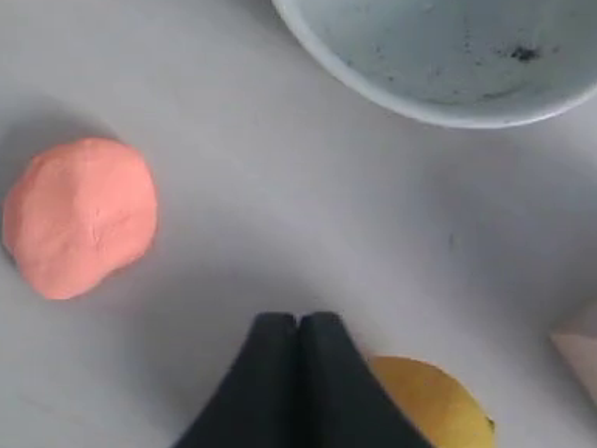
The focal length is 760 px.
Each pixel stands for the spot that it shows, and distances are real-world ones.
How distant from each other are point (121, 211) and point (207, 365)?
0.058m

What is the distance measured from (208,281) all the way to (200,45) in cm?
8.3

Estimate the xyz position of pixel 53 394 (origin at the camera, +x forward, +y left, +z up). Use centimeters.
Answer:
(24.9, 7.8, -5.4)

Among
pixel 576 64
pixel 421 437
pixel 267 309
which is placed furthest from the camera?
pixel 267 309

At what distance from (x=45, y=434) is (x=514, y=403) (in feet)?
0.500

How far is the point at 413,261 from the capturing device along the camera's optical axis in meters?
0.265

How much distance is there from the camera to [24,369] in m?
0.250

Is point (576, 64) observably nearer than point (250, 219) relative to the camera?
Yes

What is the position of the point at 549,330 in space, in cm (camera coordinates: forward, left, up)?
(26.7, -8.6, -3.6)

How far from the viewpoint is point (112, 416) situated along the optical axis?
25.1 centimetres

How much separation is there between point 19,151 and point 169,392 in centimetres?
9.5

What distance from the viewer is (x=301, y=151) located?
0.266 meters

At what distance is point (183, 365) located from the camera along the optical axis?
0.254 meters

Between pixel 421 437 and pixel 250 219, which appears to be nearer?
pixel 421 437

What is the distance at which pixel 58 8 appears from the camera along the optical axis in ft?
0.865

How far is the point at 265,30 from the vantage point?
0.270 meters

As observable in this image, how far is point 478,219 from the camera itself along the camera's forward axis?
0.883 feet

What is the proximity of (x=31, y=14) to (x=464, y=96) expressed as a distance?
0.152 metres

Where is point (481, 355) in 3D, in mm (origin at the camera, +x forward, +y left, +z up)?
(264, -62, -44)

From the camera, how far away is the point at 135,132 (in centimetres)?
26.1

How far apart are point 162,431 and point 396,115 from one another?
5.20 inches

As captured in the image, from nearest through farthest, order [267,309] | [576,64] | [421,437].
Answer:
[421,437], [576,64], [267,309]
